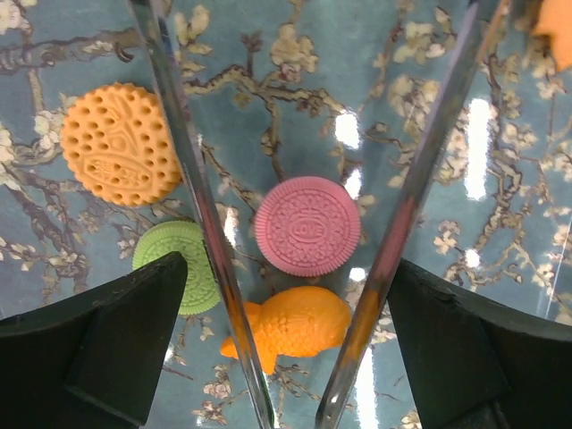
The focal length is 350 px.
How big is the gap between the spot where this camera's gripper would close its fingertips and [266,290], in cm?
2.1

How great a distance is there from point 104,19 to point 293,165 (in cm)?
9.1

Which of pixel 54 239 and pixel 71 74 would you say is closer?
pixel 71 74

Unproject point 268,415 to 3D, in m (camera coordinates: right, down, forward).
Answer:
(-0.010, 0.108, 0.189)

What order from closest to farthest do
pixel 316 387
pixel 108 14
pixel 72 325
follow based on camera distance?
pixel 72 325 < pixel 108 14 < pixel 316 387

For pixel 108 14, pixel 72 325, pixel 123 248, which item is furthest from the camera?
pixel 123 248

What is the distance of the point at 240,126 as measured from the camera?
14.0 cm

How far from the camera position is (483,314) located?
0.280 feet

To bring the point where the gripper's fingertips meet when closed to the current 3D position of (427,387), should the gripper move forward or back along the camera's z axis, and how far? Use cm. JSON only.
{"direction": "back", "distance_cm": 4.5}

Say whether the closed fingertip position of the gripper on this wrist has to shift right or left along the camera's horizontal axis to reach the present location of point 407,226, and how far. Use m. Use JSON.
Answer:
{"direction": "right", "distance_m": 0.050}

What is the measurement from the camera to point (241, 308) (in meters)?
0.154

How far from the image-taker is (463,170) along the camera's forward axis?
14.4 centimetres

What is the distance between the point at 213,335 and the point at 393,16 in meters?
0.160

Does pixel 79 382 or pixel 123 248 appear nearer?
pixel 79 382

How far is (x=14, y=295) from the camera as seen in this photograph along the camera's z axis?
173 mm

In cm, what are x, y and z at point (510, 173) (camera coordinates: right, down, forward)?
(9.3, -1.8, 14.4)

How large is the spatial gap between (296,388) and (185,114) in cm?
14.6

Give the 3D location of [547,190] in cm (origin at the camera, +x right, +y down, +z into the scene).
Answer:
(11.0, -1.1, 14.6)

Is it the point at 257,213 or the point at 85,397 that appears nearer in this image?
the point at 85,397

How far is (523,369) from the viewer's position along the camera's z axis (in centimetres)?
6.3

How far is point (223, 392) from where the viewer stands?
0.612 ft

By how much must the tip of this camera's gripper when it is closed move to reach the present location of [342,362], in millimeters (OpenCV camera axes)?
(27, 46, 8)

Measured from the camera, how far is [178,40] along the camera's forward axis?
13.1cm

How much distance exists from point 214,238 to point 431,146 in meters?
0.095

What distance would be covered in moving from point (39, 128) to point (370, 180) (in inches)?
5.52

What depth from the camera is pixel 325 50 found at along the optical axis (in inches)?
5.13
